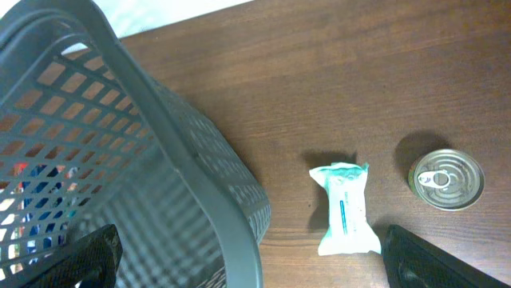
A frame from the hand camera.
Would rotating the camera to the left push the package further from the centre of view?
yes
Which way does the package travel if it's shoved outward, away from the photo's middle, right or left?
right
